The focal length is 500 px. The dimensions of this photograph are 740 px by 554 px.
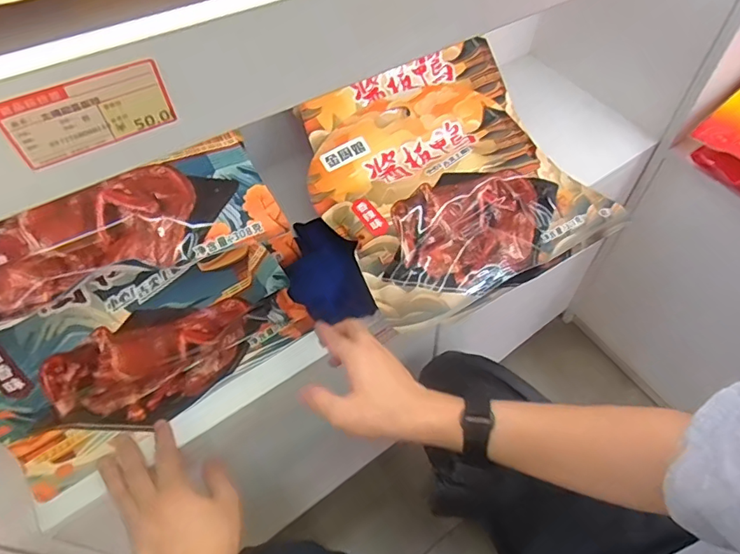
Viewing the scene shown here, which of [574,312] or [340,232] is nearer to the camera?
[340,232]

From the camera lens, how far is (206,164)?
20.33 inches

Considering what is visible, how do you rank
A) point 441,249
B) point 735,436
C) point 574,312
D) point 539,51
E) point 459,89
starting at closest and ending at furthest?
point 735,436
point 441,249
point 459,89
point 539,51
point 574,312

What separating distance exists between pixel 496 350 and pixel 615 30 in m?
0.98

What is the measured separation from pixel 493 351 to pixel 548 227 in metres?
0.95

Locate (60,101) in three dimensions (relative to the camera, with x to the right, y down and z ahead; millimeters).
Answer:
(-140, -81, 241)

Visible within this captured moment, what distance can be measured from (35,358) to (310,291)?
254mm

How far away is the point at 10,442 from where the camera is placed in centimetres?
54.7

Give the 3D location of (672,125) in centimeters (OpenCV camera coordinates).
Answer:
(49.6, -24.8, 75.8)

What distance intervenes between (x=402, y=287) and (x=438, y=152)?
0.21 m

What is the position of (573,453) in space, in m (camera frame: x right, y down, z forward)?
(0.164, 0.141, 0.403)

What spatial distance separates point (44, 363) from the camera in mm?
491

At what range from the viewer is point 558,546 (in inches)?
20.49

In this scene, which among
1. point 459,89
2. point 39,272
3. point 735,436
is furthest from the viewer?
point 459,89

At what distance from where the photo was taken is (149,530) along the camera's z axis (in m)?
0.49

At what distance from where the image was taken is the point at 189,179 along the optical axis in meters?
0.50

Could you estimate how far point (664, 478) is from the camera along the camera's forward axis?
0.37 meters

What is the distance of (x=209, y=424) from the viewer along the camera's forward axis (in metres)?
0.56

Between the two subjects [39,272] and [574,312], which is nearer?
[39,272]

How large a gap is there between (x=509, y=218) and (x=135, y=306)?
1.368 ft

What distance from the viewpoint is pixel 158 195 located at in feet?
1.59

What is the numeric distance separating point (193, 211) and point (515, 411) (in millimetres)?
341

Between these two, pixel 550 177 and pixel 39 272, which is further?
pixel 550 177
